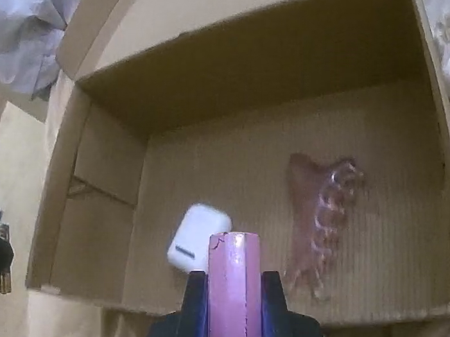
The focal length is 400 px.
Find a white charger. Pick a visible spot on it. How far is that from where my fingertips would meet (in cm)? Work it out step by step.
Where the fingertips would meet: pixel (238, 293), depth ≈ 12.9 cm
White charger: pixel (189, 247), depth ≈ 30.1 cm
Ahead = object depth - fingertip depth = 30.1 - 12.9 = 17.2 cm
Right of the fingertips ≈ -3.6 cm
Down from the fingertips ≈ 1.2 cm
Distance = sqrt(ahead^2 + right^2 + down^2) = sqrt(17.2^2 + (-3.6)^2 + 1.2^2) = 17.6 cm
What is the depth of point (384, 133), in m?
0.27
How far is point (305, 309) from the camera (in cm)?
25.8
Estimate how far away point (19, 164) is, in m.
1.59
